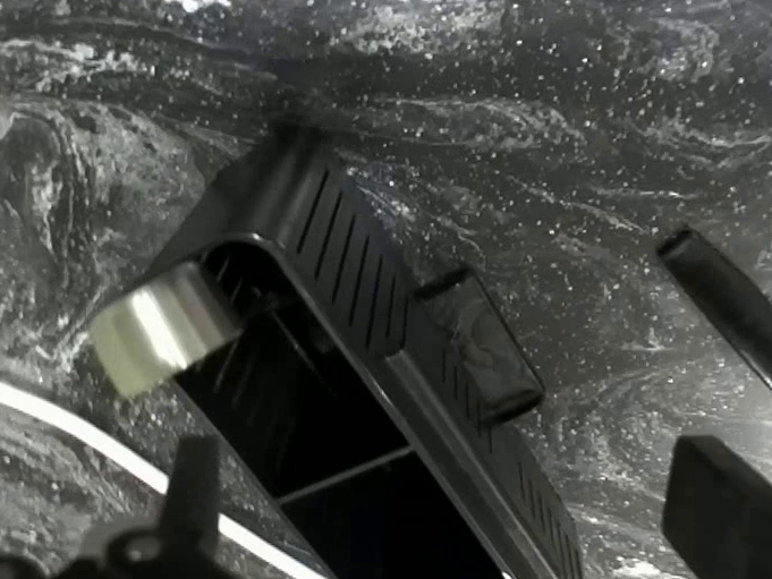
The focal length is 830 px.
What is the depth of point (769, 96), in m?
0.306
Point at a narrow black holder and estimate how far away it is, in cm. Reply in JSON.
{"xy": [539, 496], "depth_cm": 37.4}
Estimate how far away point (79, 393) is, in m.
0.428
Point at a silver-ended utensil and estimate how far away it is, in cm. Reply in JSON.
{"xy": [164, 326], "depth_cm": 24.0}
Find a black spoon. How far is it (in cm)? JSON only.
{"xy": [765, 343], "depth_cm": 34.8}
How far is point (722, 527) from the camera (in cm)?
13.9
